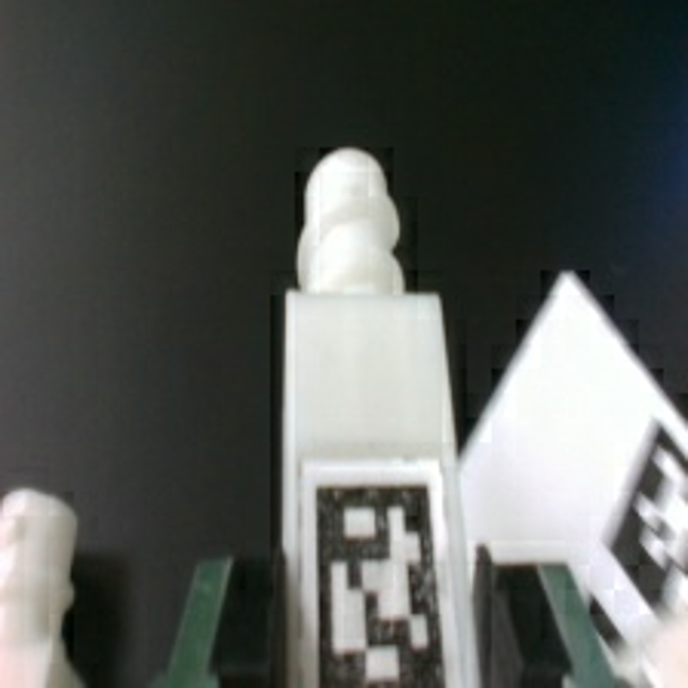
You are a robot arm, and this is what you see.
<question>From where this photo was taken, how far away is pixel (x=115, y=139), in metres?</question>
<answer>Estimated at 0.218 metres.</answer>
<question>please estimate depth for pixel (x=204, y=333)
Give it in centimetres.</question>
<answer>Pixel (x=204, y=333) sits about 19.4 centimetres away.</answer>
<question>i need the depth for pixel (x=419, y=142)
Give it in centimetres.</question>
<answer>Roughly 24.8 centimetres.</answer>
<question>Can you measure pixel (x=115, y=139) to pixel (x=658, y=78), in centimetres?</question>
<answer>Somewhere around 31.1 centimetres.</answer>
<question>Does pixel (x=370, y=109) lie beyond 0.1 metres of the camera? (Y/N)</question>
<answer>Y</answer>
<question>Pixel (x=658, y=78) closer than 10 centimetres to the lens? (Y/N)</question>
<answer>N</answer>
